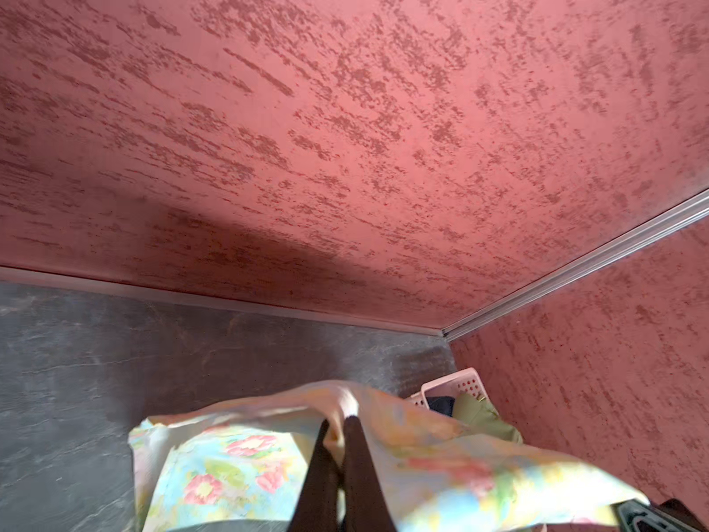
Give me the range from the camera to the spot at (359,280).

Around 24.1in.

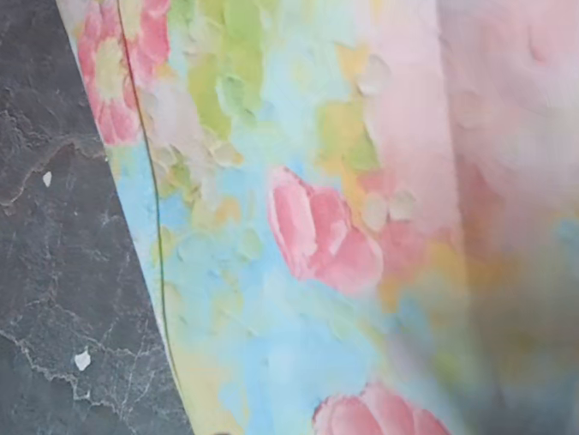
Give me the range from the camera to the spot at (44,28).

Around 12.3in.

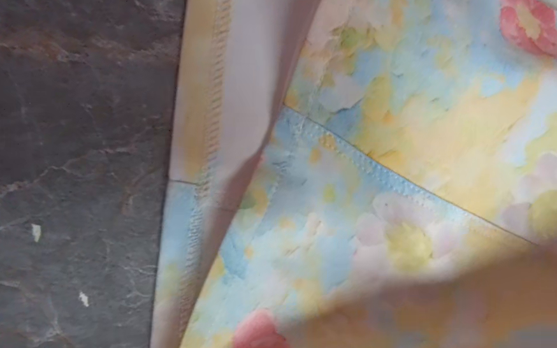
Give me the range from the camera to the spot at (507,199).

Around 7.2in.

